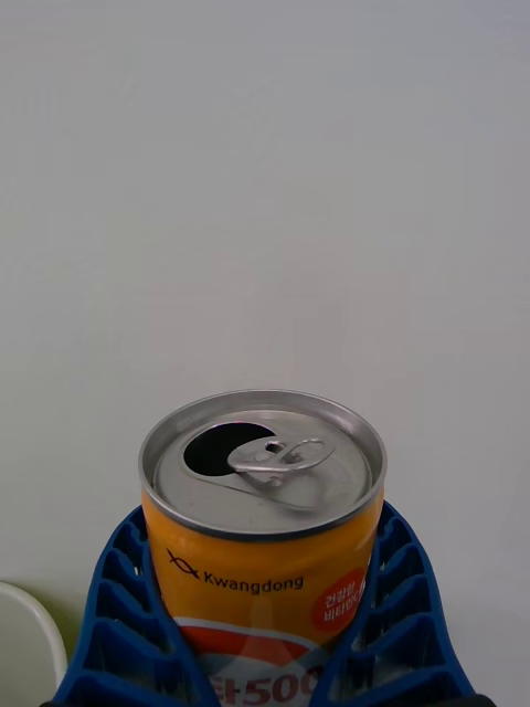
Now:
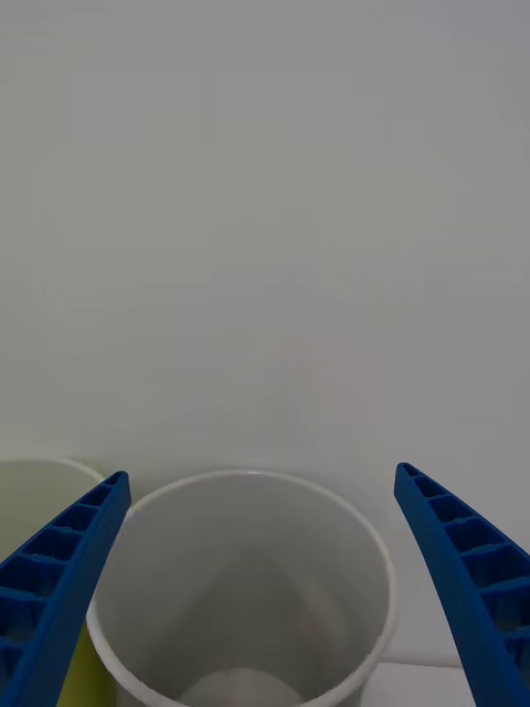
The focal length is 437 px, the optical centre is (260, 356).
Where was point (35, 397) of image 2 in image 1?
out of view
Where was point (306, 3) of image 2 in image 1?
out of view
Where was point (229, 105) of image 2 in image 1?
out of view
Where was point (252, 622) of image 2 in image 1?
out of view
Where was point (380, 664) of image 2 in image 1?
out of view
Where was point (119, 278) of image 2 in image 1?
[33, 324]
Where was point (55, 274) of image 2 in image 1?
out of view
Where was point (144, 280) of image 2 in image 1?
[74, 324]
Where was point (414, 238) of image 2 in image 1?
out of view
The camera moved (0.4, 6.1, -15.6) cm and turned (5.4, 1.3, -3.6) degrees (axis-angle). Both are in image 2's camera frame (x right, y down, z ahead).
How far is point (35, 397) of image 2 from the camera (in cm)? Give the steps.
In image 1: out of view, so can't triangulate
Depth by eye ~ 39.7 cm
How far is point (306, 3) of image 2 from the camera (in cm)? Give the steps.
In image 1: out of view, so can't triangulate
Depth by eye ~ 29.6 cm
